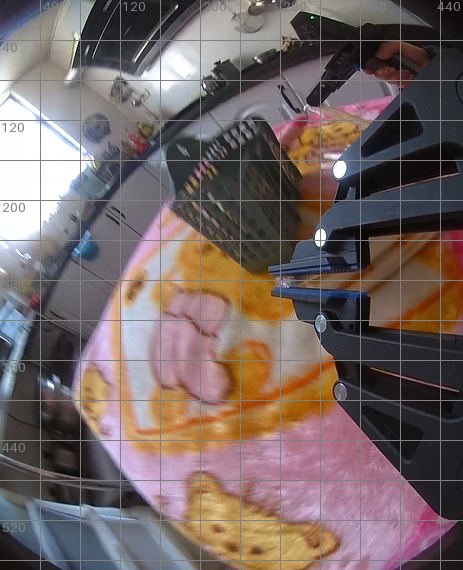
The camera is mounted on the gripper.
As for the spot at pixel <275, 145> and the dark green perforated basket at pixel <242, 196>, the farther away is the spot at pixel <275, 145>.
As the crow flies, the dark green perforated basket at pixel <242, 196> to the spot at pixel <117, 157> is 202.8 cm.
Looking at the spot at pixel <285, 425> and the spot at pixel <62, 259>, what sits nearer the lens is the spot at pixel <285, 425>.
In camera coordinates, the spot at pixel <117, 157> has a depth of 155.0 cm.
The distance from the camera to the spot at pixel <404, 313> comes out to 12.7 cm.
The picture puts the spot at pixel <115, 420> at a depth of 26.8 cm.
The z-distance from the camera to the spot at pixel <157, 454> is 19.2 cm.
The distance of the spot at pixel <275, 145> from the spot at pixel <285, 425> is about 31.0 cm.
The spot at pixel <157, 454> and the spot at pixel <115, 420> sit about 12.4 cm from each other.
